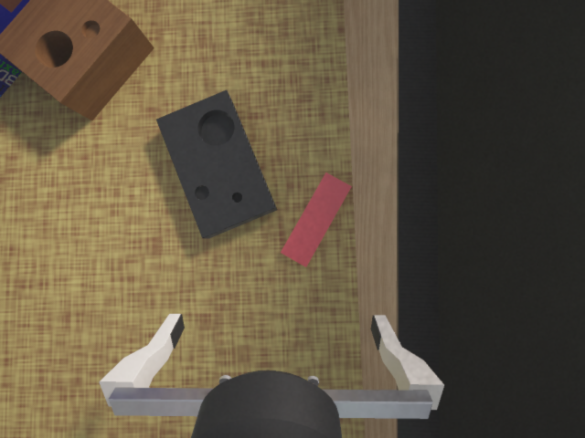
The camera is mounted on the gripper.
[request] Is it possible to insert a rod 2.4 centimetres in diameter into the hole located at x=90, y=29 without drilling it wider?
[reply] no
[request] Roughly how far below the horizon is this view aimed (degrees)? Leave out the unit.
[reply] 85
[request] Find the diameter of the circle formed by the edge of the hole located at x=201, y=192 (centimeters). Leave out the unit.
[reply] 1.2
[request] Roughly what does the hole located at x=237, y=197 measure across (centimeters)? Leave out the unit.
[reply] 0.9
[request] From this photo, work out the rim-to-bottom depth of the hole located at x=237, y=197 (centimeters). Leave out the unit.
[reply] 0.7
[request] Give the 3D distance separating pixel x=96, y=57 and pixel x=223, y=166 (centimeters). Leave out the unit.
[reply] 13.1
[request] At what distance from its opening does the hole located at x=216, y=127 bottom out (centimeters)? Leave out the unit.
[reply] 0.9
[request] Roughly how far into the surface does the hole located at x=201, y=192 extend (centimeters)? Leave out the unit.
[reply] 0.4
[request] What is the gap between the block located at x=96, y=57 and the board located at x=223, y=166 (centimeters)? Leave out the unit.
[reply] 5.8
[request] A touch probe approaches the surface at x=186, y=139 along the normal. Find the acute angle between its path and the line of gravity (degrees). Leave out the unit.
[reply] 0
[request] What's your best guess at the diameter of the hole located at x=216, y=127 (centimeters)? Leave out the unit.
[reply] 3.1
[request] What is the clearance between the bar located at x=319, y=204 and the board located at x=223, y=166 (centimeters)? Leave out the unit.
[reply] 2.1
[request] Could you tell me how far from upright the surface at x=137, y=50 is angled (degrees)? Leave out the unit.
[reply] 0
